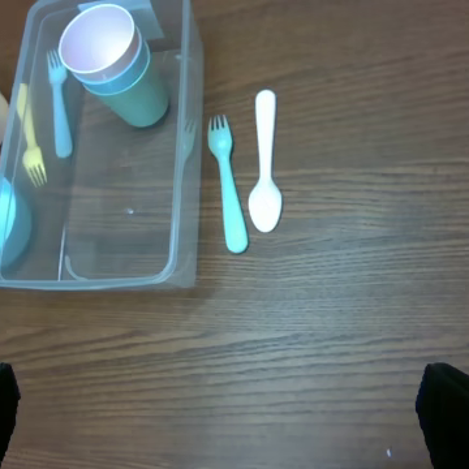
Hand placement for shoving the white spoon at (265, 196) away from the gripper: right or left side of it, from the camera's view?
left

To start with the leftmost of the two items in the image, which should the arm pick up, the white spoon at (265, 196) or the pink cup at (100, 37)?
the pink cup

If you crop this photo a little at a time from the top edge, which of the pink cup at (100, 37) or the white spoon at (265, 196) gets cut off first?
the pink cup

